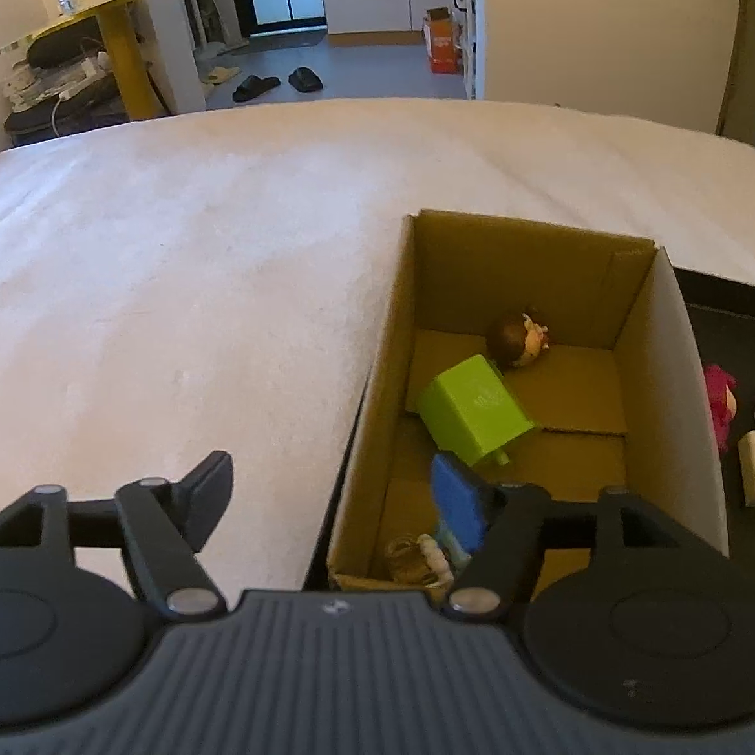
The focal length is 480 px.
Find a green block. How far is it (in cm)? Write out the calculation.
Location: (467, 409)
Opposite edges: (437, 444), (508, 392)
Size in pixels = √((508 − 437)² + (444 − 392)²) = 88 px
Real size ≈ 4.4 cm
Distance = focal length × real size / size in pixels = 480 × 4.4 / 88 = 24.0 cm
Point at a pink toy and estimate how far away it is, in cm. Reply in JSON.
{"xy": [721, 385], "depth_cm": 22.5}
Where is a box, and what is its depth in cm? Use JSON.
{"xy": [437, 26], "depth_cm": 166.3}
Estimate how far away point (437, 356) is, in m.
0.295
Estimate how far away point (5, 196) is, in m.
0.626
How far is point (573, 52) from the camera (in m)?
1.143
